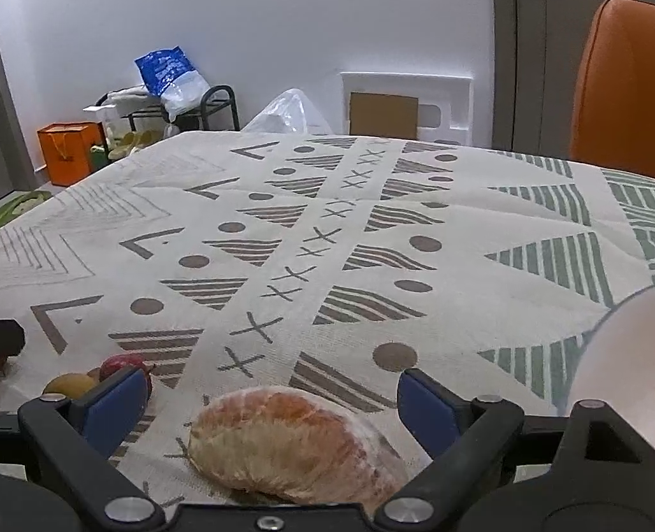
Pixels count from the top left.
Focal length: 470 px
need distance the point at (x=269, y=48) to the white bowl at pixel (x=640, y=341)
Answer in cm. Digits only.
175.3

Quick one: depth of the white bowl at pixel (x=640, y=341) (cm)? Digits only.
15.7

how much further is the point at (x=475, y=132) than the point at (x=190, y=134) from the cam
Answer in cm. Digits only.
103.7

